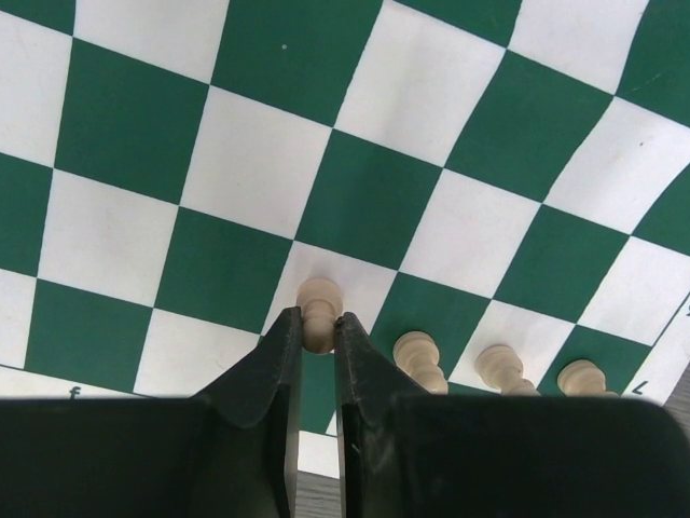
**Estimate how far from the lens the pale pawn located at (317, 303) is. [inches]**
Approximately 5.8 in.

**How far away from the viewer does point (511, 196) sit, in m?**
Approximately 0.154 m.

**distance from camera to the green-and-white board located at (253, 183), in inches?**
Approximately 5.6 in.

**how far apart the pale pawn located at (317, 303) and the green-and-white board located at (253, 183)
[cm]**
Approximately 4.2 cm.

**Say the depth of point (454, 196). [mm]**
Approximately 152 mm.

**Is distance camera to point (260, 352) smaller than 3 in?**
No.

